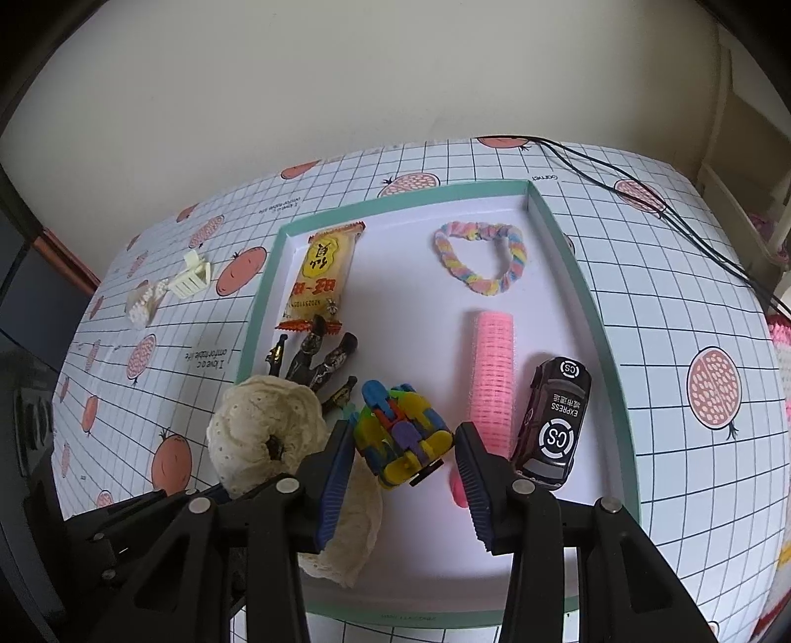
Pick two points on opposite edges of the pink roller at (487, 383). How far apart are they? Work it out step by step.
True size ≈ 2.2 cm
Opposite edges: (471, 383), (513, 384)
Size in the image = √((513 - 471)² + (384 - 383)²) = 42 px
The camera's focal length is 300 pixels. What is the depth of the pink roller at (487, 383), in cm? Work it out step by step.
Depth = focal length × true size / size in the image = 300 × 2.2 / 42 = 15.7 cm
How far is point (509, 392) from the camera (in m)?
0.146
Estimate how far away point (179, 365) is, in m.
0.253
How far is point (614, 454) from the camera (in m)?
0.126
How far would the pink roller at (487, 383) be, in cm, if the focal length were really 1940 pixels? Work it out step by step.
Depth = focal length × true size / size in the image = 1940 × 2.2 / 42 = 101.6 cm
